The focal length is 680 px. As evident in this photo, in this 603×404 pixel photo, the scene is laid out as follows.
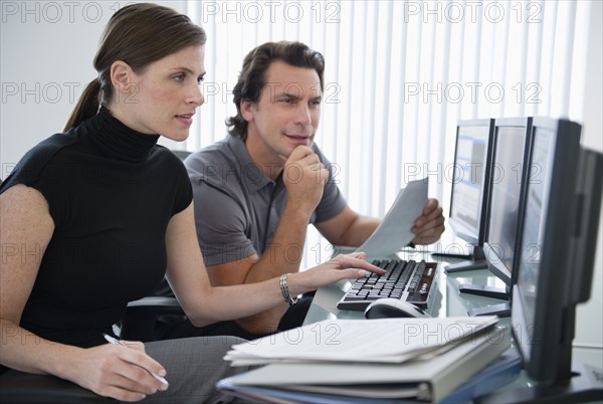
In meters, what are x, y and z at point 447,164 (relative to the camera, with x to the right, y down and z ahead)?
(0.76, -0.20, 3.53)

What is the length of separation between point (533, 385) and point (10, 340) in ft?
2.64

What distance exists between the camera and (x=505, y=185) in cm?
151

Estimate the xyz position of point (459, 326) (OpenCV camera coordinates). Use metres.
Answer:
(0.20, 0.16, 0.86)

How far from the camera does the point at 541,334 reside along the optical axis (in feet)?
2.33

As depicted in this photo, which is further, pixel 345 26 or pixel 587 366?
pixel 345 26

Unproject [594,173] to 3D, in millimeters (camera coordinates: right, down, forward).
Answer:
(300, -29, 692)

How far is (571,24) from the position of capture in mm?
3391

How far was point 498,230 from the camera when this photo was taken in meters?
1.56

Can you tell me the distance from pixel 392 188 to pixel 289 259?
192cm

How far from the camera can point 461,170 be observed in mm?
2080

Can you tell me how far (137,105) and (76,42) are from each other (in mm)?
2464

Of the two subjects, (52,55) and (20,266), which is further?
(52,55)

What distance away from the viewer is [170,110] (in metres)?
1.43

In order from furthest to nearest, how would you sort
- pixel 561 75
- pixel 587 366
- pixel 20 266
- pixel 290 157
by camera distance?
pixel 561 75, pixel 290 157, pixel 20 266, pixel 587 366

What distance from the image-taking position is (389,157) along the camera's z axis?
356cm

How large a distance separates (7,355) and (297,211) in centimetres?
91

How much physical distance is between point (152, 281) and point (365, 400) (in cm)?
82

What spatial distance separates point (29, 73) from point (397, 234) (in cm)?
251

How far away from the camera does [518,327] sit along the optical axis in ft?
3.05

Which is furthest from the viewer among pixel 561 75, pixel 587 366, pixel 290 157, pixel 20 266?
pixel 561 75

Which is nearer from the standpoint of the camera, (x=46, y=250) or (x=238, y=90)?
(x=46, y=250)

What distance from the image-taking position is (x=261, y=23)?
3604 mm
